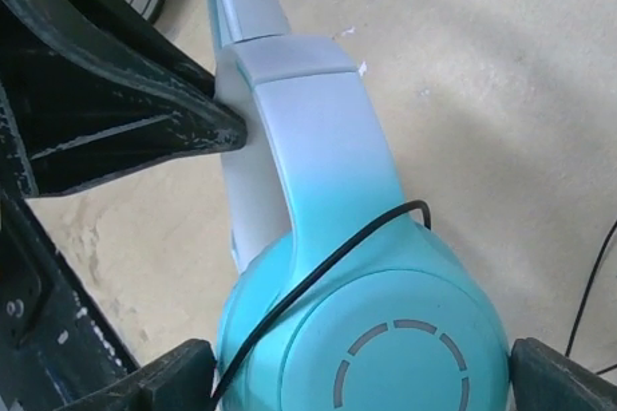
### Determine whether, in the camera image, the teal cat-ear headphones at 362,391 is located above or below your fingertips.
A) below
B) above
A

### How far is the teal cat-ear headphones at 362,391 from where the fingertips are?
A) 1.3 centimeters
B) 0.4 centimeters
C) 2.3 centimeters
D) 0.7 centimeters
C

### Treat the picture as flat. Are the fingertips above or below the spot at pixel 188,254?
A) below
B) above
A

